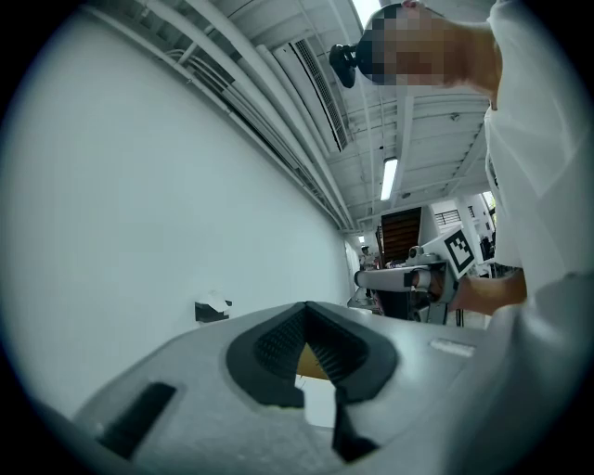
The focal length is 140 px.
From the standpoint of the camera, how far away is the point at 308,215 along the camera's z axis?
7.519 feet

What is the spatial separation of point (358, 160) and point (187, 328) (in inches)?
109.84

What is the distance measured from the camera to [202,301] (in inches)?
24.62

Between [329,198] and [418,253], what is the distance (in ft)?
7.793

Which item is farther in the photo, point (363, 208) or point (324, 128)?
point (363, 208)

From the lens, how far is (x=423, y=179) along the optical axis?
7.668ft

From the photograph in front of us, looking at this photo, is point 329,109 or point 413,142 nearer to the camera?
point 329,109

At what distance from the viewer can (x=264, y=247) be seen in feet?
3.885

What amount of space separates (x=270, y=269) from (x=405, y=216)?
4323mm

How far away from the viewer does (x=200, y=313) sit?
1.874 ft

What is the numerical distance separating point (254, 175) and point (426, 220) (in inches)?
190.43

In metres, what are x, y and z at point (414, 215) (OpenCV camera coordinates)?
(3.499, -0.634, 3.518)

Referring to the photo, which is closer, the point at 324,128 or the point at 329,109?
the point at 329,109

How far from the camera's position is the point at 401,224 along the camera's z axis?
12.659ft

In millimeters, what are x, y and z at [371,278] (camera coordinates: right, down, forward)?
(102, 59, 178)

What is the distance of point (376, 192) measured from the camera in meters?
2.913

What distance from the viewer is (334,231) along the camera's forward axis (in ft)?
12.616

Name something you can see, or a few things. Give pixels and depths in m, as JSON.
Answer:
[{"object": "roll", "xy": [214, 303], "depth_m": 0.601}]
